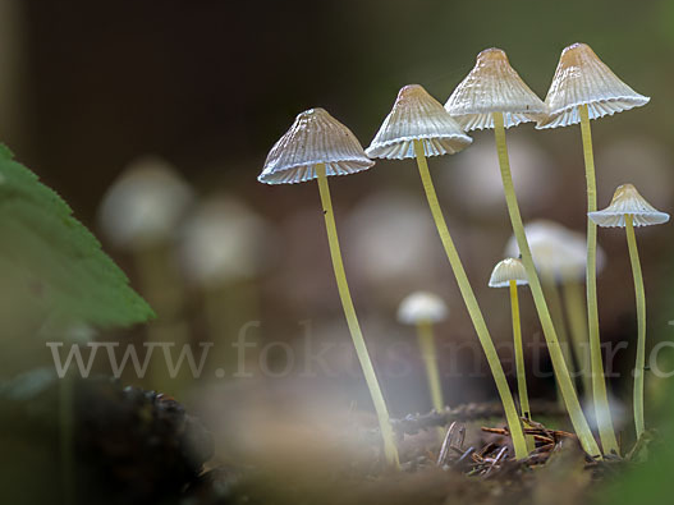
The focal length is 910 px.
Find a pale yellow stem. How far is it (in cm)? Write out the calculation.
Position in the image: (594, 294)
Opposite edges: (583, 105), (604, 450)
Apparent size = sqrt((604 - 583)**2 + (450 - 105)**2) = 346 px
Physical size ~ 4.7 cm
Distance from the camera = focal length * physical size / apparent size = 910 * 4.7 / 346 = 12.4 cm
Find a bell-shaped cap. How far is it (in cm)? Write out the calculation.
Position in the image: (313, 150)
Opposite edges: (264, 165), (358, 141)
Apparent size = sqrt((358 - 264)**2 + (165 - 141)**2) = 97 px
Physical size ~ 1.3 cm
Distance from the camera = focal length * physical size / apparent size = 910 * 1.3 / 97 = 12.2 cm
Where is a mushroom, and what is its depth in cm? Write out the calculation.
Position in the image: (567, 109)
Opposite edges: (582, 44), (605, 450)
Apparent size = sqrt((605 - 582)**2 + (450 - 44)**2) = 407 px
Physical size ~ 5.5 cm
Distance from the camera = focal length * physical size / apparent size = 910 * 5.5 / 407 = 12.3 cm
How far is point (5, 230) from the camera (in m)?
0.082
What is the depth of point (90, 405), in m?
0.092
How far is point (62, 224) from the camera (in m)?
0.085
